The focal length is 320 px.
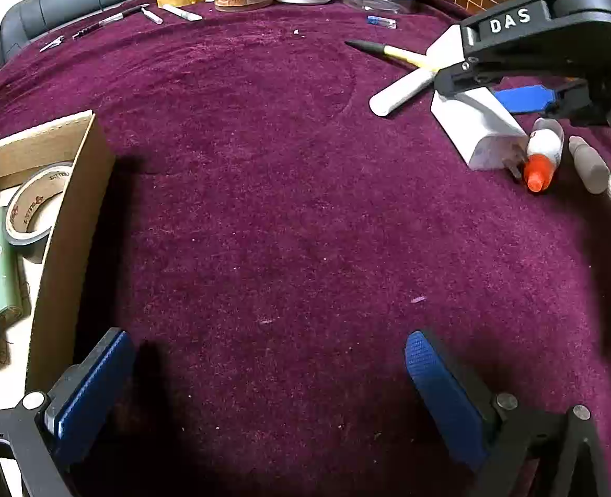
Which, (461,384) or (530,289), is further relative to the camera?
(530,289)

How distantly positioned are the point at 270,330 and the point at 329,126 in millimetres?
125

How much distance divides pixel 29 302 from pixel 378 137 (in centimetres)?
20.9

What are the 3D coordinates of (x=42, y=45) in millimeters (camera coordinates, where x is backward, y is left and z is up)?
(-330, 447, 359)

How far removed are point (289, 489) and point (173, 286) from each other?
0.091 meters

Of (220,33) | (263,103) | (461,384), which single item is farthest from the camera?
(220,33)

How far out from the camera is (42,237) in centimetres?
11.3

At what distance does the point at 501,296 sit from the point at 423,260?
0.141ft

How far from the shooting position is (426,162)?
169 millimetres

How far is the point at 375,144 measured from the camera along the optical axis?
0.573ft

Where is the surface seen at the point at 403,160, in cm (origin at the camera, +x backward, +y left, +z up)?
(-16.8, -5.5, 4.8)

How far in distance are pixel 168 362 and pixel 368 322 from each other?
7.7 centimetres

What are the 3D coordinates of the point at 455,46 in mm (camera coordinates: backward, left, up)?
(-188, -119, 150)

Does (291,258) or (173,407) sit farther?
(291,258)

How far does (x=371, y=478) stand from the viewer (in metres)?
0.088

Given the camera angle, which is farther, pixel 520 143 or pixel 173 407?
pixel 520 143

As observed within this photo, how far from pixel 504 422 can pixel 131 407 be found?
4.70 inches

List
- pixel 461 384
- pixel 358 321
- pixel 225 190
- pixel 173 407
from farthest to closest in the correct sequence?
pixel 225 190, pixel 358 321, pixel 173 407, pixel 461 384

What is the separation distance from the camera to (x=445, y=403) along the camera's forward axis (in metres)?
0.079

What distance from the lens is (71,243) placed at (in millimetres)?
108

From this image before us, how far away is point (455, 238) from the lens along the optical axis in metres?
0.142

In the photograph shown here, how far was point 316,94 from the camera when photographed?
202 mm

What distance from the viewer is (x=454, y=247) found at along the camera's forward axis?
0.458 ft
